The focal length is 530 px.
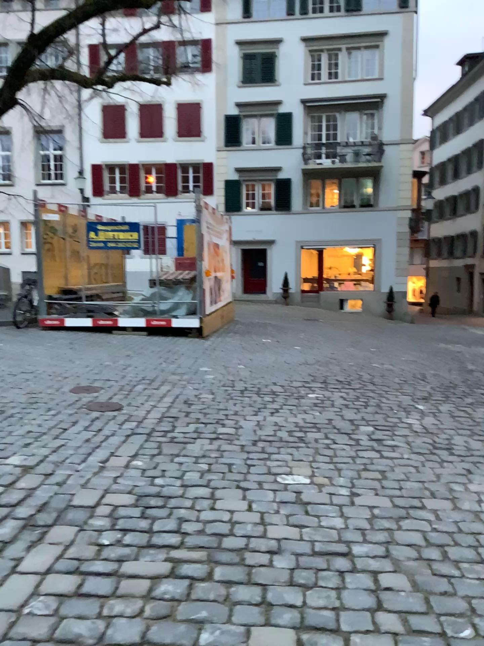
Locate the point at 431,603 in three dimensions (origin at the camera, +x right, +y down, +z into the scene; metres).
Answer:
(0.74, 1.12, 2.08)

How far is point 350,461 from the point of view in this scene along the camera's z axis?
355 centimetres

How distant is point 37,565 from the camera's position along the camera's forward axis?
7.48 ft

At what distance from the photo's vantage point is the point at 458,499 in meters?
2.97

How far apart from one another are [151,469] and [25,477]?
29.1 inches

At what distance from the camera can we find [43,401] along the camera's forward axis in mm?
4754

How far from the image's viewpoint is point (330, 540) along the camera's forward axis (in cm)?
253

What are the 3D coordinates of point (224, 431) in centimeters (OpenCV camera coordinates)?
(-13, 89, 413)

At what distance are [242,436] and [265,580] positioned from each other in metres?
1.84

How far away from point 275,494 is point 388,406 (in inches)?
86.1

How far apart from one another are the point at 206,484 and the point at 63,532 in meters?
0.87

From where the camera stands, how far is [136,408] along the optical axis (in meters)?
4.62

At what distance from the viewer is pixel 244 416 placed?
4539 mm

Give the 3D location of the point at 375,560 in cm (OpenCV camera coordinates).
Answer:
(60, 108, 236)

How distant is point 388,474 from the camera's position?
10.9 feet

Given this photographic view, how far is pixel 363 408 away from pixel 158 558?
2859 mm

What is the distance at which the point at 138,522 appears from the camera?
2666 millimetres
